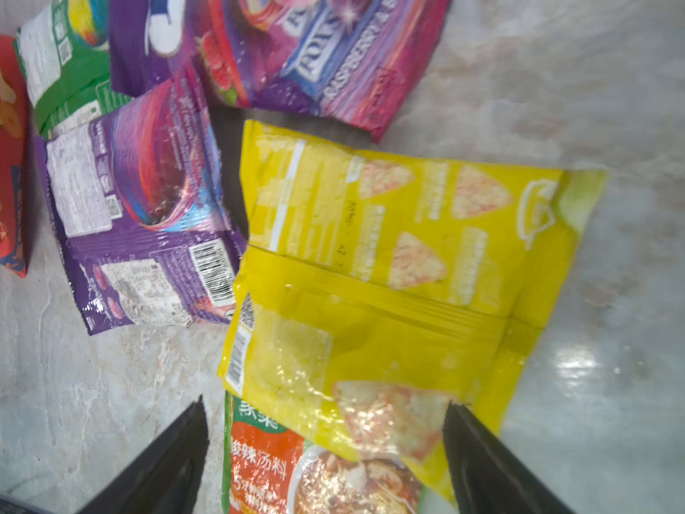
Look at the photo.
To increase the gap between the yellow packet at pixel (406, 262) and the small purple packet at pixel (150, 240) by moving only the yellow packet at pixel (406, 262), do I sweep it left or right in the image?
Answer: Right
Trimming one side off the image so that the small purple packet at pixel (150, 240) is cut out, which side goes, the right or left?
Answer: Left
